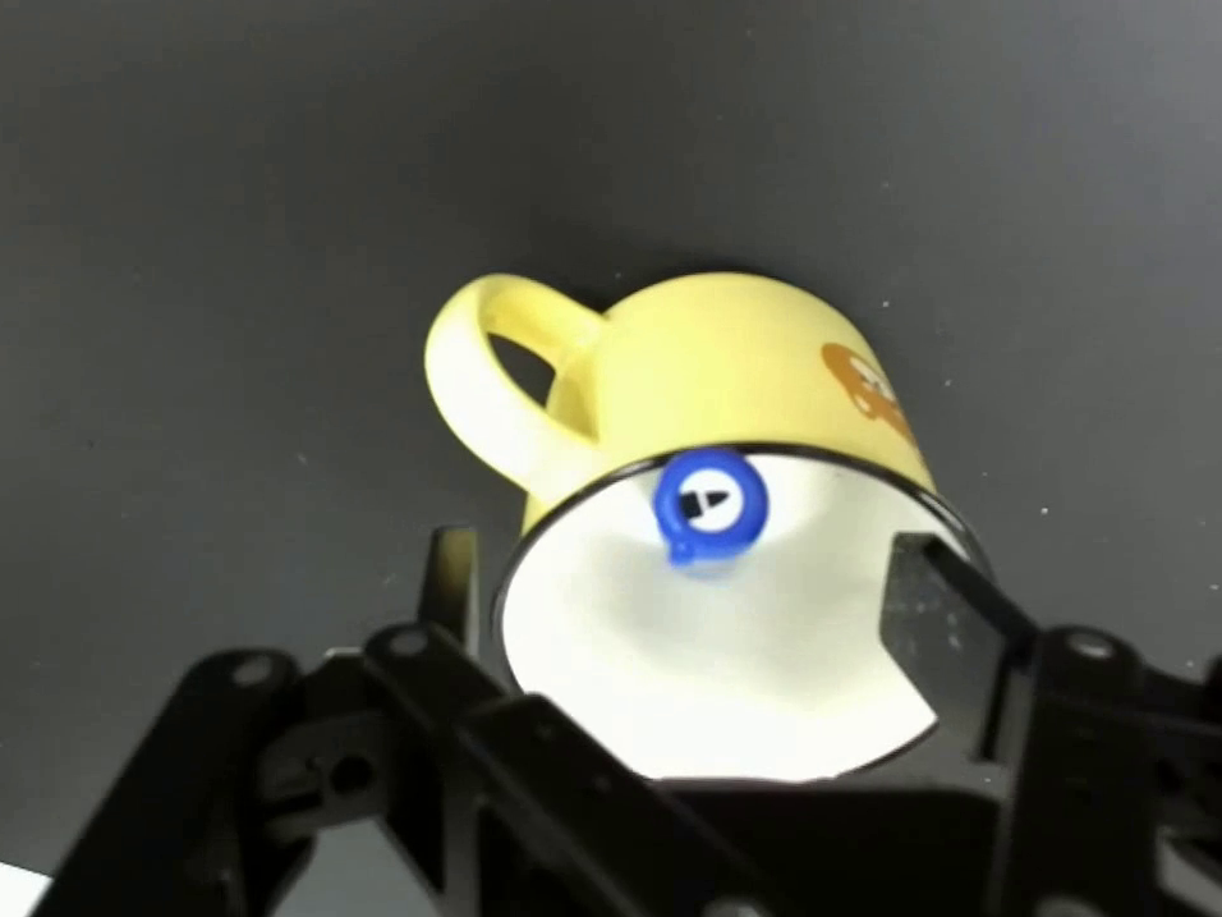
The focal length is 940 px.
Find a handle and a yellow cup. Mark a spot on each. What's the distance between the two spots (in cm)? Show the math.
Handle: pixel (529, 445), depth ≈ 17.9 cm
Yellow cup: pixel (722, 362), depth ≈ 18.6 cm
Gap in the image plane ≈ 4.2 cm
Depth gap = 18.6 − 17.9 = 0.7 cm
Straight-line distance = √(gap in the image plane² + depth gap²) = √(4.2² + 0.7²) = 4.3 cm
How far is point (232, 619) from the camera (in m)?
0.325
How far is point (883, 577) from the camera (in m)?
0.171
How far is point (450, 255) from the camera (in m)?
0.234
